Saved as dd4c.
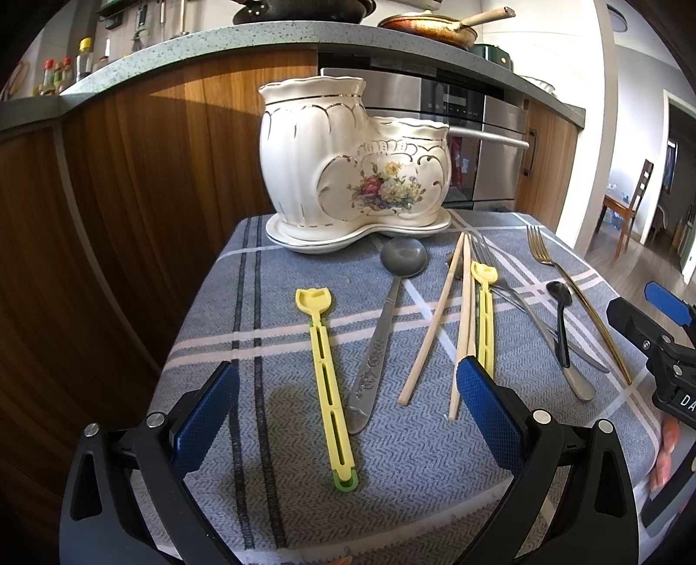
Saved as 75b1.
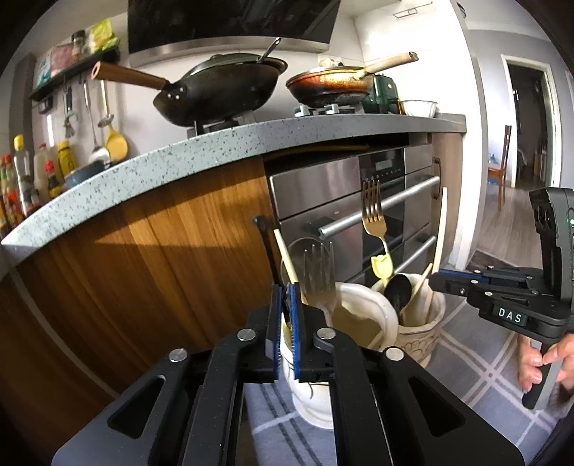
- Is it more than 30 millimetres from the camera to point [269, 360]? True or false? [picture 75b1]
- true
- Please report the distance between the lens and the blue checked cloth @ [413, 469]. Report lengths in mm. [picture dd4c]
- Maybe 98 millimetres.
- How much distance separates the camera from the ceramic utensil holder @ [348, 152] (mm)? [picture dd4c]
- I'd say 177 millimetres.
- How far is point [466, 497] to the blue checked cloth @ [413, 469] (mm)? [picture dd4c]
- About 30 millimetres.
